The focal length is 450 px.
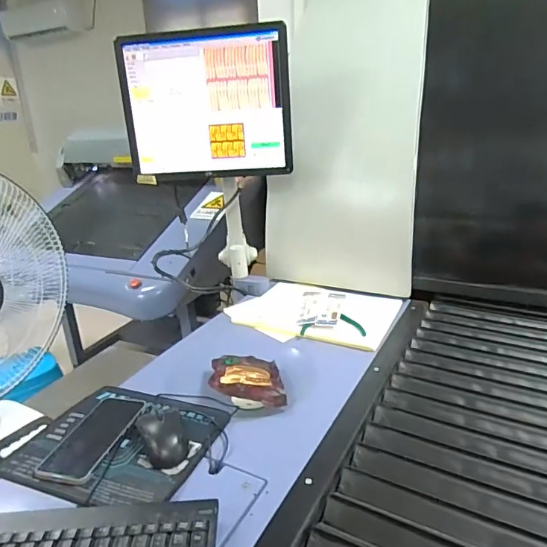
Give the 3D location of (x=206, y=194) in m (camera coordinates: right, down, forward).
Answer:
(-0.289, -0.341, 1.949)

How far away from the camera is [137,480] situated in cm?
55.5

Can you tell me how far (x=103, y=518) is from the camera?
0.477 m

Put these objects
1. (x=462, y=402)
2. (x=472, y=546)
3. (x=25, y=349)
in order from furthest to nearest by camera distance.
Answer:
1. (x=25, y=349)
2. (x=462, y=402)
3. (x=472, y=546)

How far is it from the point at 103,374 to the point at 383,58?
1.250m

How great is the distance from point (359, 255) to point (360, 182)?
166mm

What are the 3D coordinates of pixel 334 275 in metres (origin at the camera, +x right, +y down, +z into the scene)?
(0.148, 0.004, 1.081)

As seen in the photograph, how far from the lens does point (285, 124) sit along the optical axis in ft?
3.133

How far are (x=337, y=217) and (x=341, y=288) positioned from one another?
0.171 metres

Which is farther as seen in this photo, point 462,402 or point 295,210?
point 295,210

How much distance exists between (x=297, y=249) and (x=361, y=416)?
529 millimetres

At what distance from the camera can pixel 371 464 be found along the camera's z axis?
1.894ft

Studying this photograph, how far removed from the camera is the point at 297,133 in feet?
3.522

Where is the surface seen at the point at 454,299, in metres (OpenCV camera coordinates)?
(0.410, 0.058, 1.016)

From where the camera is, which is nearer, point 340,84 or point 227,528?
point 227,528

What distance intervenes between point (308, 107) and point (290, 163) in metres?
0.182

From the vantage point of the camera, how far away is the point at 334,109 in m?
1.045

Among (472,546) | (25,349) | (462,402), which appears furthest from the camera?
(25,349)

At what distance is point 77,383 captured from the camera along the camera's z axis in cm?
142.3

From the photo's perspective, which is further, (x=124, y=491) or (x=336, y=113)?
(x=336, y=113)

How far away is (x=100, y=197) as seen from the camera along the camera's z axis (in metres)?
2.290

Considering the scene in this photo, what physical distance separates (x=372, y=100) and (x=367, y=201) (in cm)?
22.7

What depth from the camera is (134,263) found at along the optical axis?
168.6cm
